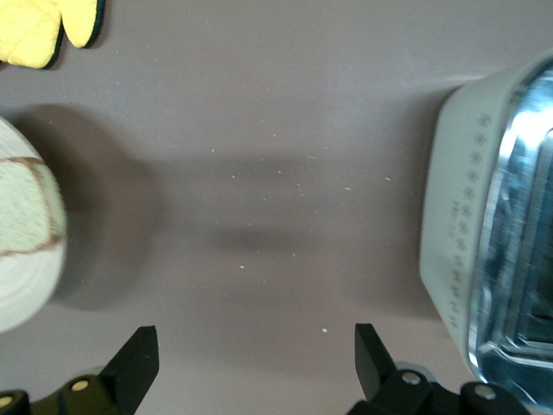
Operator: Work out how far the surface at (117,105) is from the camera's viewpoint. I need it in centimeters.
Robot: The depth is 43.4 cm.
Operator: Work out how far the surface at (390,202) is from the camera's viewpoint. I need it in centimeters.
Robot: Approximately 39.4 cm.
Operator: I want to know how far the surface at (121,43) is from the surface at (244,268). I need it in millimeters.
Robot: My estimate is 327 mm.
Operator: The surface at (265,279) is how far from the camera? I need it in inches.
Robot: Around 17.6 in.
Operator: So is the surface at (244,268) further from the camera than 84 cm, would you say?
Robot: Nope
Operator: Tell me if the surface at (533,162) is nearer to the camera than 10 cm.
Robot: Nope
